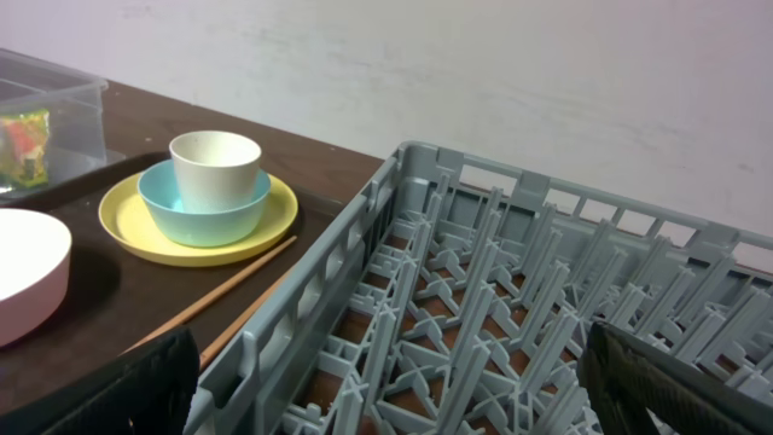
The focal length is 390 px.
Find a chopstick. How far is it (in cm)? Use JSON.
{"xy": [208, 300], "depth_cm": 31.0}
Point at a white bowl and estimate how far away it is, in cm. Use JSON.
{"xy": [36, 239], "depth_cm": 29.4}
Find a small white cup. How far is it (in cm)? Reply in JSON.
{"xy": [215, 156], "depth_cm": 37.3}
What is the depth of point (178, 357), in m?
0.087
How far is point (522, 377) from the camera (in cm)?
28.6
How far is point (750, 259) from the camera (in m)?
0.508
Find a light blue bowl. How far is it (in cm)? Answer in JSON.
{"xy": [208, 230], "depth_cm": 34.8}
